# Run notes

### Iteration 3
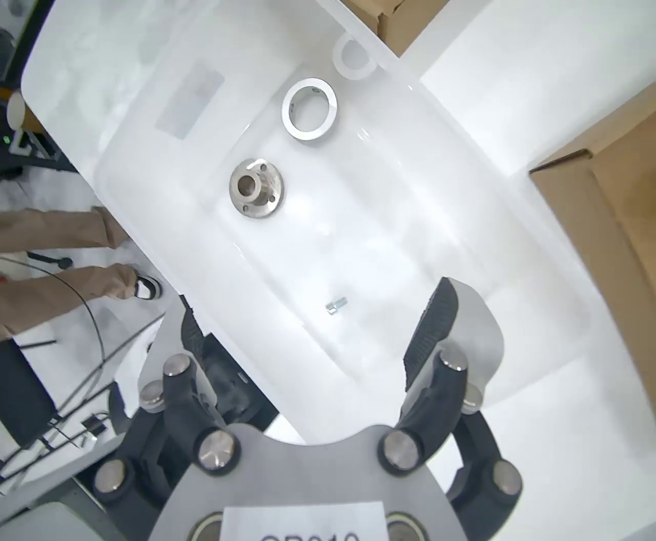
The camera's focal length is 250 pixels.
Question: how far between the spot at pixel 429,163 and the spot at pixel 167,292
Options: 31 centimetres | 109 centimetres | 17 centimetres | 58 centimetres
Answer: 109 centimetres

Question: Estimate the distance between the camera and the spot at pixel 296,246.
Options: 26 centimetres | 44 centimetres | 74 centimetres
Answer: 26 centimetres


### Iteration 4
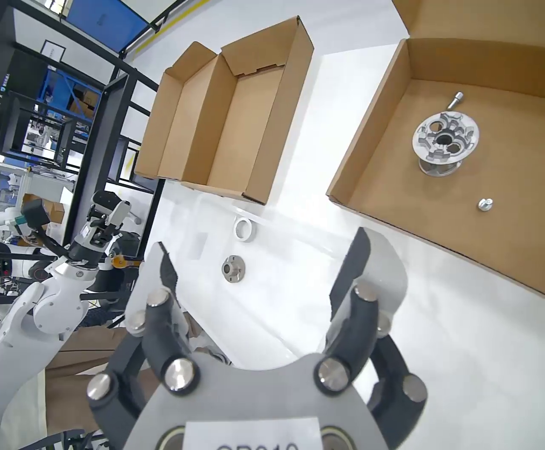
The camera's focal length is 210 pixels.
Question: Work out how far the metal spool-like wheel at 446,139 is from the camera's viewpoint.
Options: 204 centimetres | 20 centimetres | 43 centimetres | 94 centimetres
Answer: 20 centimetres

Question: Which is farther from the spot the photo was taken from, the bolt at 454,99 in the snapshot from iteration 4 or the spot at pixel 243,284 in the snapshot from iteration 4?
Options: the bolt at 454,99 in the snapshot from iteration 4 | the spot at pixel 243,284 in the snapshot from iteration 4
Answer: the spot at pixel 243,284 in the snapshot from iteration 4

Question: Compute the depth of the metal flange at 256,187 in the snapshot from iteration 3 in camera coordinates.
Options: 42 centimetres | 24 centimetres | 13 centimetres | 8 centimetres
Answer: 24 centimetres

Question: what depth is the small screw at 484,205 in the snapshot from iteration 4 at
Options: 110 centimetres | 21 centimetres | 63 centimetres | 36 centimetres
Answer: 21 centimetres

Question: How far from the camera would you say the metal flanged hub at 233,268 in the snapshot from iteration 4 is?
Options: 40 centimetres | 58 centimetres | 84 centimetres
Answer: 40 centimetres

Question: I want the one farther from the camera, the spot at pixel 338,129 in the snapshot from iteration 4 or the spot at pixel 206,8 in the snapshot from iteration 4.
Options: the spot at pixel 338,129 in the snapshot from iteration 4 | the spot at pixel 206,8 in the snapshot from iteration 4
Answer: the spot at pixel 206,8 in the snapshot from iteration 4

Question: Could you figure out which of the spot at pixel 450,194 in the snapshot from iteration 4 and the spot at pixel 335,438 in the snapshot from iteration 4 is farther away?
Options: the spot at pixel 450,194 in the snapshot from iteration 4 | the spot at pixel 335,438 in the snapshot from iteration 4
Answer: the spot at pixel 450,194 in the snapshot from iteration 4

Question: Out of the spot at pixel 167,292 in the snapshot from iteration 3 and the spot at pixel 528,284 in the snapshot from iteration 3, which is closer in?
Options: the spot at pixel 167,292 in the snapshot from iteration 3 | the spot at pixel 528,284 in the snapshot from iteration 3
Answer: the spot at pixel 528,284 in the snapshot from iteration 3

